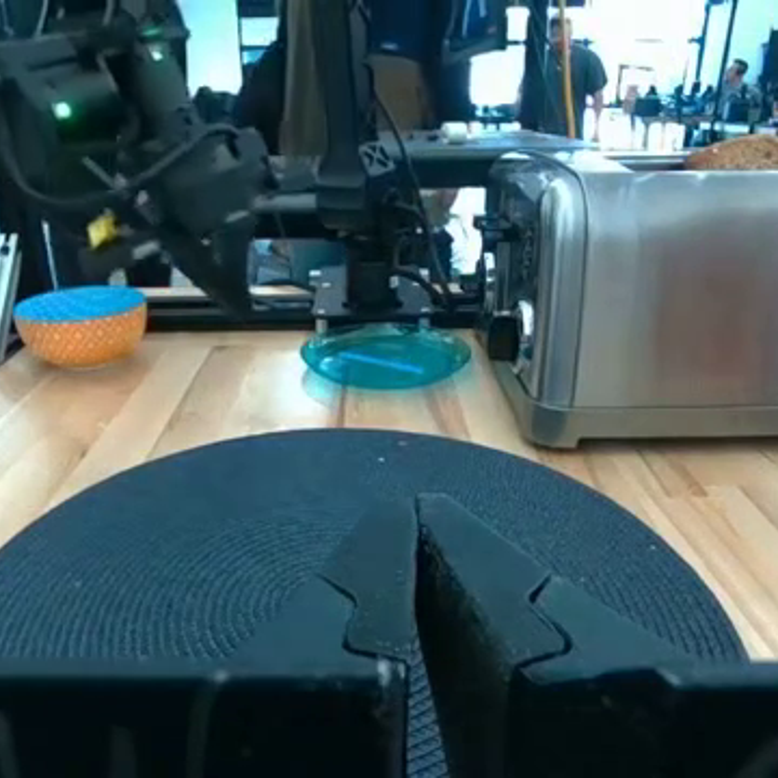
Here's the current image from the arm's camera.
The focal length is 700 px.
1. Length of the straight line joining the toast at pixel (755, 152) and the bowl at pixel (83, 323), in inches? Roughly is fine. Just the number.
22
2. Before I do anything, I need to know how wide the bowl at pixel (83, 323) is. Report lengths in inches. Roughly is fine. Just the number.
4
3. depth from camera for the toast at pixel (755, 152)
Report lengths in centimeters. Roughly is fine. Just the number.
48
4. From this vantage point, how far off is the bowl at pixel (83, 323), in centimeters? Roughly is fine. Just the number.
63
